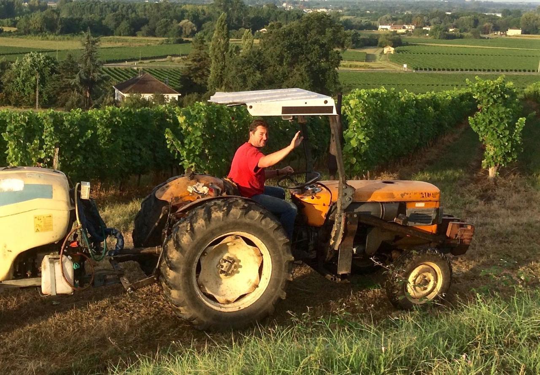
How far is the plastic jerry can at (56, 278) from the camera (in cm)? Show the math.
Edge pixels: (55, 255), (55, 295)
Actual size ≈ 29.3 cm
Size in pixels = 295 − 255 = 40 px
Focal length ≈ 620 px
Depth = focal length × actual size / size in pixels = 620 × 29.3 / 40 = 454.1 cm
